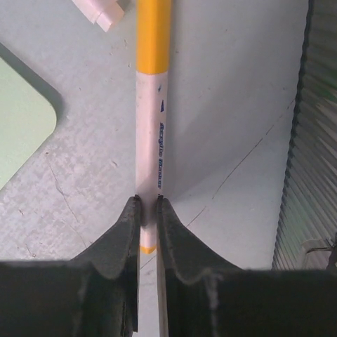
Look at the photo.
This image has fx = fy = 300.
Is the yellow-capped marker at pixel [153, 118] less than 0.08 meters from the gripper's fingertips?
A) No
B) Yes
B

